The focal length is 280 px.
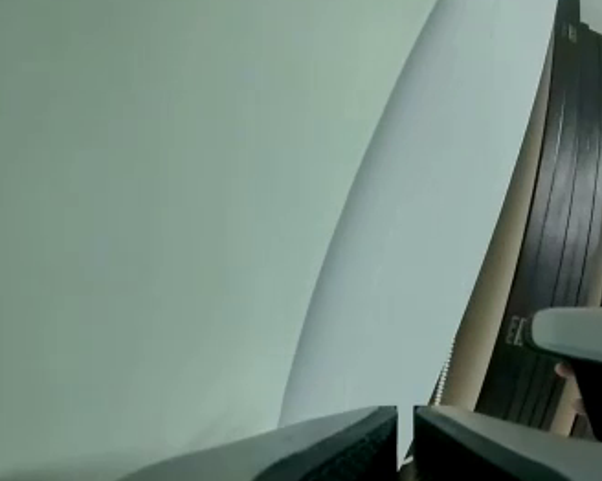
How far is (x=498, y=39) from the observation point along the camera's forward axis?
350 mm

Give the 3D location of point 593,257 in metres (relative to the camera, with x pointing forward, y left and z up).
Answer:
(0.393, -0.648, -0.026)

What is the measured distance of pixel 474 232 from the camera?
368 mm

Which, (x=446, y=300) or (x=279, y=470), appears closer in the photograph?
(x=279, y=470)

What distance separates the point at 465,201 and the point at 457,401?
0.398 m

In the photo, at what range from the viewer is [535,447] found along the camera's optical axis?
43mm

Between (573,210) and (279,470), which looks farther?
(573,210)

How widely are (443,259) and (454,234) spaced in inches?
1.75

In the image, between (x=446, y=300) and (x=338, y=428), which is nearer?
(x=338, y=428)

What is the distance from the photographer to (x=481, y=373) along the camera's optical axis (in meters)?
0.414

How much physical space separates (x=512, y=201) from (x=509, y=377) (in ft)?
1.194

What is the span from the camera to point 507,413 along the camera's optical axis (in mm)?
405

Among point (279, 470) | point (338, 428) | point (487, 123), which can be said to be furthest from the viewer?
point (487, 123)

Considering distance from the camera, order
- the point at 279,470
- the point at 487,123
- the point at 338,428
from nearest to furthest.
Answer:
the point at 279,470, the point at 338,428, the point at 487,123

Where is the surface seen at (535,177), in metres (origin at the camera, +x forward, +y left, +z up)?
(0.386, -0.420, 0.133)

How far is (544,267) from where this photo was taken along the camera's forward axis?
0.390m

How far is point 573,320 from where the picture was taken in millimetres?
103

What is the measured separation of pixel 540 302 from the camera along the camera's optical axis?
15.42 inches

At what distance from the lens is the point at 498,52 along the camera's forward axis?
0.351 meters

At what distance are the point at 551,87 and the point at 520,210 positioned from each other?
0.925 feet

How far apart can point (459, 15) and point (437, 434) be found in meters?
0.608

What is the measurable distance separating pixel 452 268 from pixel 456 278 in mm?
16

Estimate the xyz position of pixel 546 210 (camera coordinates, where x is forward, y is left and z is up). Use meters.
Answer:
(0.386, -0.453, 0.071)
